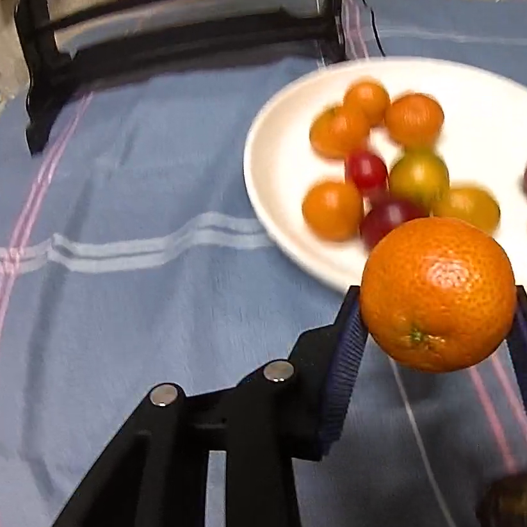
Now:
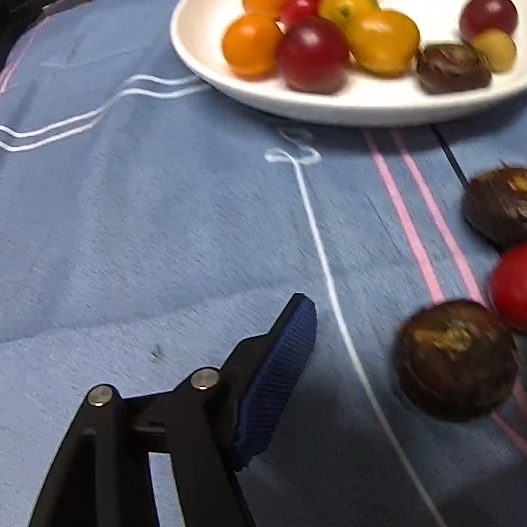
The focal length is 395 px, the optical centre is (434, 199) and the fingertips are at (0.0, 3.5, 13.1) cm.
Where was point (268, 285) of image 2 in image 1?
[374, 459]
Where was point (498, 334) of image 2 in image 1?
out of view
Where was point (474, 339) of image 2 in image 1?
out of view
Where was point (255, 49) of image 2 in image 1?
[337, 218]
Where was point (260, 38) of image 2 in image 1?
[343, 207]
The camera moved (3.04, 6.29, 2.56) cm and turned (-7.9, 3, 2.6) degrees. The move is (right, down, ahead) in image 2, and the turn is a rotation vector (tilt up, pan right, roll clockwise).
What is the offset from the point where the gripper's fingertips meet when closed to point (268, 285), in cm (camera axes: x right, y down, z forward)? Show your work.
Match in image 1: (374, 459)
Lens distortion: too large to triangulate
Depth ≈ 13.5 cm
Right of the camera ≈ -6.2 cm
Down from the camera ≈ 3.2 cm
From the fingertips = (right, down, depth) − fingertips = (-6.2, 3.2, 13.5) − (0.0, 3.5, 13.1) = (-6.2, -0.3, 0.4) cm
Between the fingers? no
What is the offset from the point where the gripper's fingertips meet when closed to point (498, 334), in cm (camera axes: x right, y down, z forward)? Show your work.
Match in image 1: out of view, so can't triangulate
Depth ≈ 11.8 cm
Right of the camera ≈ 2.0 cm
Down from the camera ≈ 4.2 cm
From the fingertips = (right, down, depth) − fingertips = (2.0, 4.2, 11.8) − (0.0, 3.5, 13.1) = (2.0, 0.7, -1.3) cm
Between the fingers? maybe
